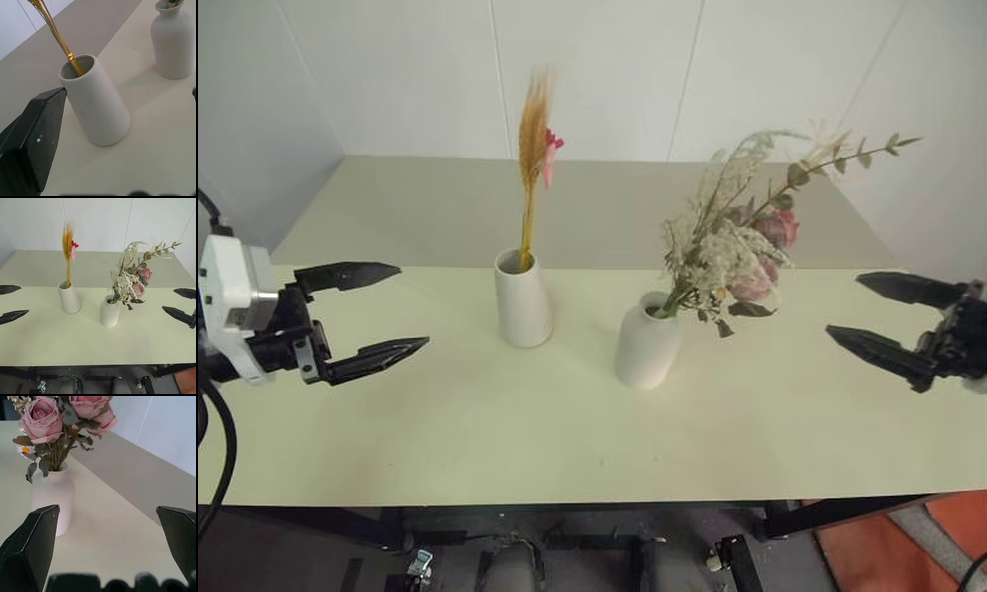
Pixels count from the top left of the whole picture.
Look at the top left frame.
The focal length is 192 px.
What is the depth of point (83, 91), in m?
0.237
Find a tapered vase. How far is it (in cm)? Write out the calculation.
Pixel: (94, 101)
Endpoints: (73, 111), (116, 90)
Span in pixels = sqrt((116 - 73)**2 + (111 - 90)**2) = 48 px
True span ~ 6.8 cm
Depth = focal length * true span / span in pixels = 192 * 6.8 / 48 = 27.2 cm
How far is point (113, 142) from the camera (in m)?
0.299
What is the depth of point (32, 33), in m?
0.769
